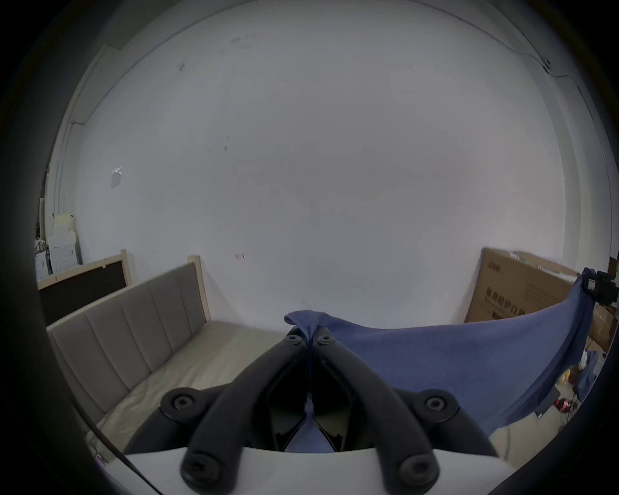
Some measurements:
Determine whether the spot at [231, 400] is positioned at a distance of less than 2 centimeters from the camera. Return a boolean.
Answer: false
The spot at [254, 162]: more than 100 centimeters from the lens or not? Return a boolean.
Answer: false
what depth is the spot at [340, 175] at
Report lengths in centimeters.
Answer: ~72.2 centimeters
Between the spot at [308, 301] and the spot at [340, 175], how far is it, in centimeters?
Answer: ~58.8 centimeters
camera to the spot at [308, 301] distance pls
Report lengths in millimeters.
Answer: ~850 millimeters
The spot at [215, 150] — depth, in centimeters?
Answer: ~76.8 centimeters
